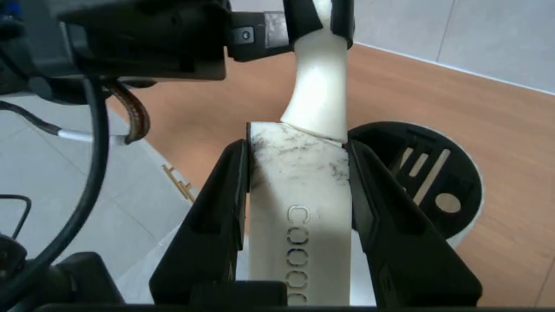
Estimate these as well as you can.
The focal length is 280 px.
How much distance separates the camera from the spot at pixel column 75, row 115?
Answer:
Approx. 91.5 cm.
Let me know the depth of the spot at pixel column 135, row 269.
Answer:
Approx. 133.1 cm.
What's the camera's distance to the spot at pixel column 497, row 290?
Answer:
Approx. 34.5 cm.
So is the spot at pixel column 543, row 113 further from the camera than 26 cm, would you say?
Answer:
Yes.
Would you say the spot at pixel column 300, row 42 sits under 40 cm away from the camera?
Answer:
Yes.
